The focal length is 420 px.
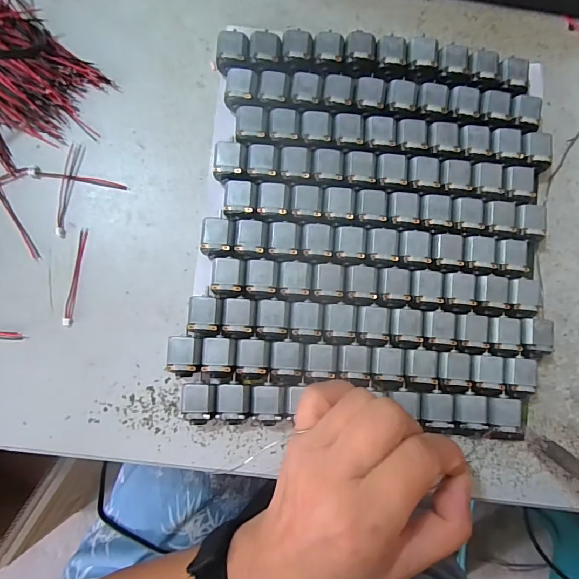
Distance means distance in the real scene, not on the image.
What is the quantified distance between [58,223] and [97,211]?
0.024m

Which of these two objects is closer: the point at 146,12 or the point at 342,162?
the point at 342,162

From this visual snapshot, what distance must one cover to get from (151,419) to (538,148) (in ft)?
0.943

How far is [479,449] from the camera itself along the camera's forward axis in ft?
0.797

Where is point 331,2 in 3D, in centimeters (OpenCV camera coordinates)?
(2.9, -18.8, 28.5)

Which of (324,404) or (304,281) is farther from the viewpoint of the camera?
(304,281)

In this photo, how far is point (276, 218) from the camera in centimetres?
25.3

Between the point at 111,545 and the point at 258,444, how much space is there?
233 mm

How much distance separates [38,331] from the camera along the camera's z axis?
10.21 inches

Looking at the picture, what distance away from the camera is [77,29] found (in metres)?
0.285

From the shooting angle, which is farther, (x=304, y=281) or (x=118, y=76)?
(x=118, y=76)

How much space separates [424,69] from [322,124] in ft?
0.248

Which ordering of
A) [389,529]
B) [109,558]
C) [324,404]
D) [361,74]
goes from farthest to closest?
[109,558]
[361,74]
[324,404]
[389,529]

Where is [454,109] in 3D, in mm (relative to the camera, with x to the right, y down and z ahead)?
(103, -110, 258)

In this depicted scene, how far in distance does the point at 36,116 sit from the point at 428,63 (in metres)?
0.243

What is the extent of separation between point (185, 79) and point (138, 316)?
15.5 cm

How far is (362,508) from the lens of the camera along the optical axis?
0.163m

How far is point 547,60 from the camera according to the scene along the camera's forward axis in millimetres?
277

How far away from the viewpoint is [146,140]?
276 millimetres

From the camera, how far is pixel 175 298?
0.854 feet

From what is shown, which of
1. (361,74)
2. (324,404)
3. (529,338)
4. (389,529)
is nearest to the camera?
(389,529)

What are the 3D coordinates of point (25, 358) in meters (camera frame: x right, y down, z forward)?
(-0.154, 0.041, 0.256)

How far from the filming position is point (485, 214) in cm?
24.9
